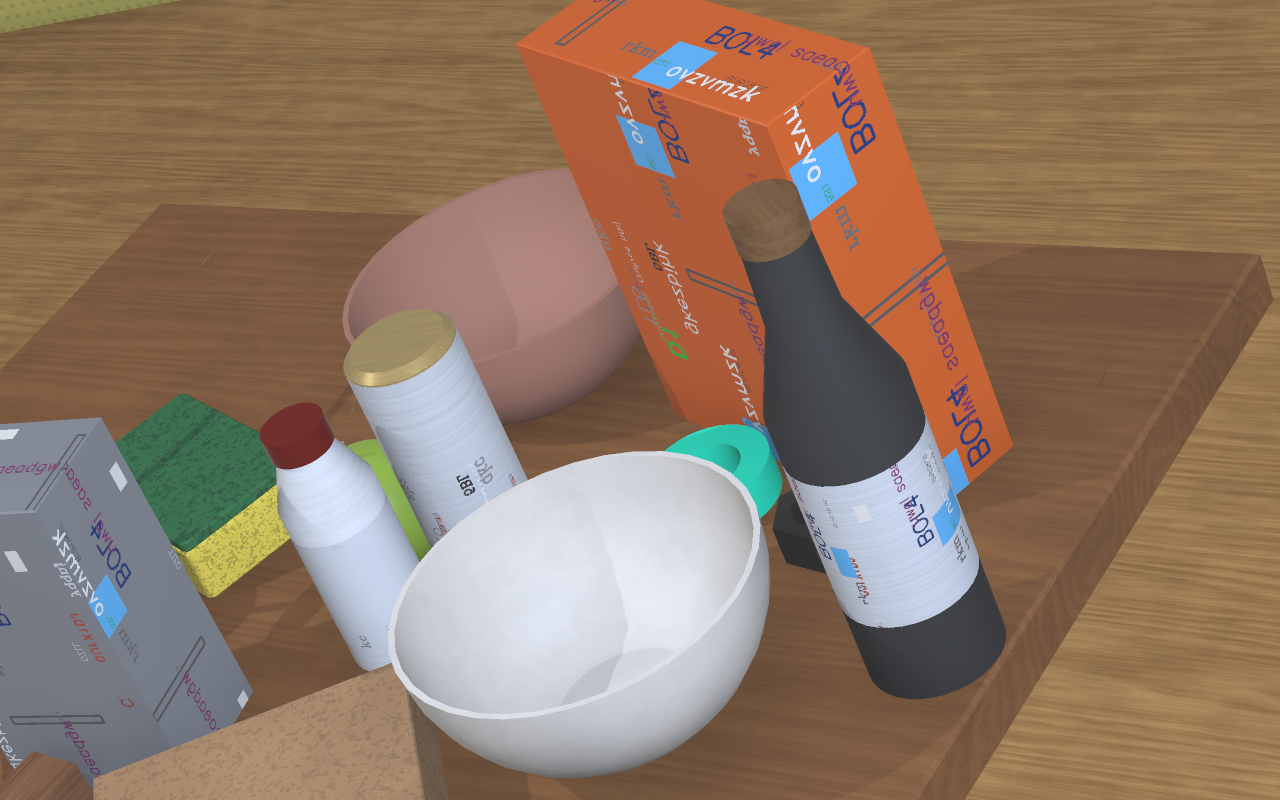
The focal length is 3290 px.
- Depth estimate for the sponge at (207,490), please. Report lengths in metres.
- 1.59 m
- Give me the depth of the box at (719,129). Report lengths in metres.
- 1.35 m
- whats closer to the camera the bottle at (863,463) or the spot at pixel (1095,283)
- The bottle at (863,463)
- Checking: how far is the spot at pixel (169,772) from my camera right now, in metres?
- 1.41 m
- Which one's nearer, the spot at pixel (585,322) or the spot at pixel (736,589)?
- The spot at pixel (736,589)
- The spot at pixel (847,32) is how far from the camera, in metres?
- 3.67 m
